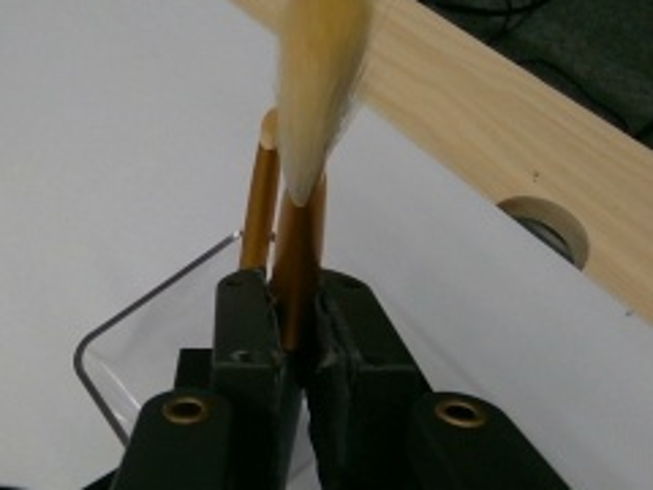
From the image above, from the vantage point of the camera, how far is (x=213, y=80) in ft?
1.05

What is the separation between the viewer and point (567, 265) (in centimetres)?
27.3

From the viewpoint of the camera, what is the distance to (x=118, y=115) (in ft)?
1.00

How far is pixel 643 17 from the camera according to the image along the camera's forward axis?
1.36m

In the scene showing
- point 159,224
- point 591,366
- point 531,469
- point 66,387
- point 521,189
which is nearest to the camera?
point 531,469

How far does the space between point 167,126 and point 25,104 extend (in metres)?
0.09

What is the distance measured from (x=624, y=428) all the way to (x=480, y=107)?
184 mm

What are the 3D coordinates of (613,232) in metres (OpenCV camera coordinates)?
(0.134, -0.005, 0.308)

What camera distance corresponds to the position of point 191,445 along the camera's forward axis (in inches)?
2.49

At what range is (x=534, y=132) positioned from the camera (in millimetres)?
340

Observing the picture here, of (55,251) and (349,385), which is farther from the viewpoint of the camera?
(55,251)

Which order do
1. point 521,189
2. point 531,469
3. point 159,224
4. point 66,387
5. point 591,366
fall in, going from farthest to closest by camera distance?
1. point 521,189
2. point 159,224
3. point 591,366
4. point 66,387
5. point 531,469

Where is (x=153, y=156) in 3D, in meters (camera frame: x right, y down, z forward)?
(-0.088, -0.045, 0.292)

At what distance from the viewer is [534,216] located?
0.31 metres

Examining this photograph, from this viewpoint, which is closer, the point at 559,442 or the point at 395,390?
the point at 395,390

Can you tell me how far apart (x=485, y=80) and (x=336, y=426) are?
12.37 inches

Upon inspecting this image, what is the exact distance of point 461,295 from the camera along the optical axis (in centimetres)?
26.3

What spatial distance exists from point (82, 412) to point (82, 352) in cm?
10.4

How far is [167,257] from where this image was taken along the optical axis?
26.2cm

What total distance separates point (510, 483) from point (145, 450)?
0.04 meters

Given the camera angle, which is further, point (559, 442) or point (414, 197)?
point (414, 197)

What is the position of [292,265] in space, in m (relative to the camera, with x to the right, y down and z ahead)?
(-0.006, 0.003, 0.100)

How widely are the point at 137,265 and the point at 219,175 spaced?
0.06m
